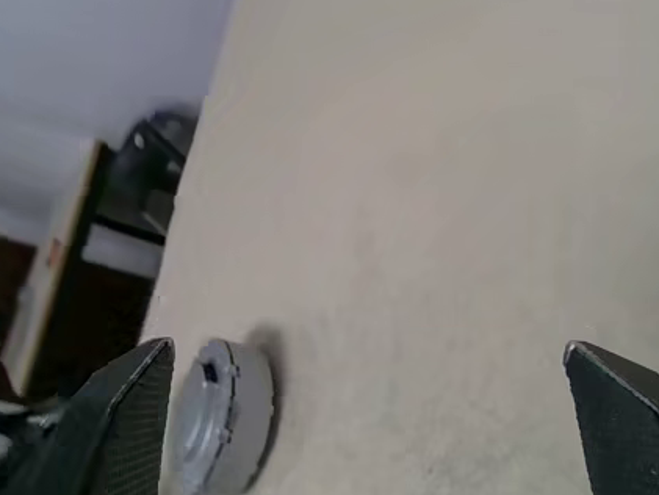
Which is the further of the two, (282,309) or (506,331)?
(282,309)

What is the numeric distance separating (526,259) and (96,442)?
0.158 metres

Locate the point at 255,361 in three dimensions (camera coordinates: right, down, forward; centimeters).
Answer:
(-3.9, 6.0, 32.6)

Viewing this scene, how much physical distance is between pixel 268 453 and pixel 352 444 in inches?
2.86

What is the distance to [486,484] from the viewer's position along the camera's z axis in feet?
0.606

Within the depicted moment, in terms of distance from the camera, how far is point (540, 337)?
185mm

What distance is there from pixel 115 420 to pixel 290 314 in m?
0.250

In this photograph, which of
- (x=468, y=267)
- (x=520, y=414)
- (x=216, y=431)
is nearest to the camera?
(x=520, y=414)

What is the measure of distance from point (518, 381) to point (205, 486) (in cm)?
18.8

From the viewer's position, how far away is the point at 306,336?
30.5 cm

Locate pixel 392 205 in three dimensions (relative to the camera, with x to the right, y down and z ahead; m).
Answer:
(0.027, -0.018, 0.276)

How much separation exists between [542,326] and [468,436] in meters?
0.043

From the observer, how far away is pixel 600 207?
182 millimetres

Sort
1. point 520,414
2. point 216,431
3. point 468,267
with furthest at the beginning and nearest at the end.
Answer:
point 216,431
point 468,267
point 520,414

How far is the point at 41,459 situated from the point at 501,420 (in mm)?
149

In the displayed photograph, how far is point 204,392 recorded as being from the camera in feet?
1.062

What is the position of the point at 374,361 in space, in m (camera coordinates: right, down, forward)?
(0.018, 0.046, 0.250)

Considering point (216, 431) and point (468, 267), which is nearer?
point (468, 267)

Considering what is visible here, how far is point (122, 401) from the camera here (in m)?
0.079

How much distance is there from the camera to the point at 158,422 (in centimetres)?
9.3

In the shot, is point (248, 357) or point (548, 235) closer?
point (548, 235)

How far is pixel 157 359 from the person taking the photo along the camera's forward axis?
0.311 ft

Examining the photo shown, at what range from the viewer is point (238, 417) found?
30.4 centimetres
